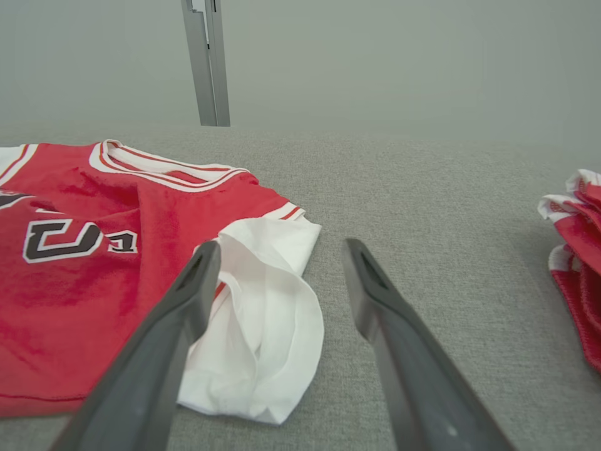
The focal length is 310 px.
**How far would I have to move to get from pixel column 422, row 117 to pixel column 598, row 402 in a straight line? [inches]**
24.2 inches.

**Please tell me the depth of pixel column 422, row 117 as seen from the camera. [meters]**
0.675 meters.

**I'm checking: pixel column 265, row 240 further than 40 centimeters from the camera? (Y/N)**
N.

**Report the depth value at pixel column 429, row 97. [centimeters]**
65.0 centimeters.

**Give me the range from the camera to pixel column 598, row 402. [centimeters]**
16.1 centimeters.

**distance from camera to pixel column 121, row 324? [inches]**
6.3 inches.

